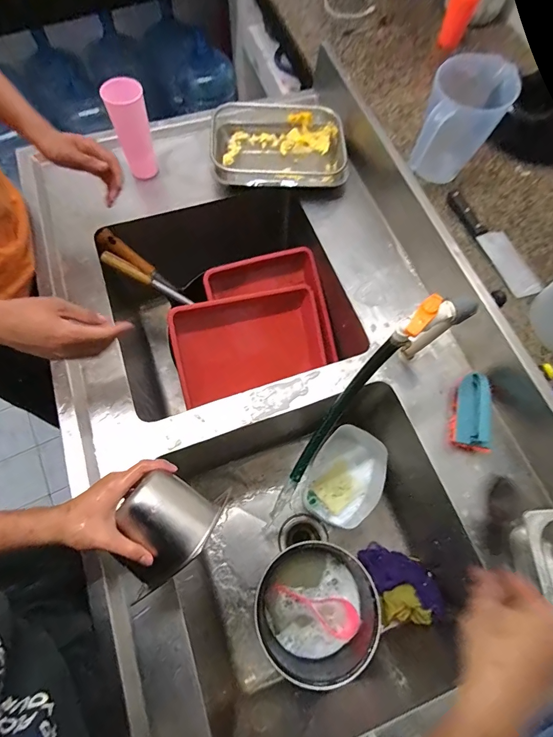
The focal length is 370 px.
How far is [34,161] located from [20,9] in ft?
2.386

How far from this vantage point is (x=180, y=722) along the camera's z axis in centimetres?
49.4

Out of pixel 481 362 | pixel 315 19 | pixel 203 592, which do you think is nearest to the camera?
pixel 481 362

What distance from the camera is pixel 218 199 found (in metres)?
0.834

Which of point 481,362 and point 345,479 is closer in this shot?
point 481,362

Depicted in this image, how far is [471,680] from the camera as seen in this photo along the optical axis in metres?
0.306

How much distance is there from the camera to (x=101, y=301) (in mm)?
736

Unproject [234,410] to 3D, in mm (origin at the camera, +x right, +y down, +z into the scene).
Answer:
(-75, 76, 656)

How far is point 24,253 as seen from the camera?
69.0cm

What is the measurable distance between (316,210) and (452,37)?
659mm

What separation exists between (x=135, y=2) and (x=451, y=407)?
1790 millimetres

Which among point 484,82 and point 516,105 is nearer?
point 484,82

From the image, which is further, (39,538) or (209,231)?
(209,231)

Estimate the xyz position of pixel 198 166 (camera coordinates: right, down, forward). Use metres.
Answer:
(-0.179, -0.461, 0.857)

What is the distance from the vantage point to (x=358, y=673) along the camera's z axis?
664 mm

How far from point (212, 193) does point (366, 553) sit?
0.886 m

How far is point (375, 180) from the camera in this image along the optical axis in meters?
0.924

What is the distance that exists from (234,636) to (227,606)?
0.057m

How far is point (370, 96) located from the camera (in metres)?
0.942

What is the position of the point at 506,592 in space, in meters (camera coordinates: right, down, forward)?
(0.217, 0.212, 0.350)

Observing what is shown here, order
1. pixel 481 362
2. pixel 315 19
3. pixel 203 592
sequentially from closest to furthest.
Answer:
pixel 481 362
pixel 203 592
pixel 315 19

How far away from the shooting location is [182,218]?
33.27 inches

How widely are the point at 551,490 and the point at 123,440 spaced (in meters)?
0.747
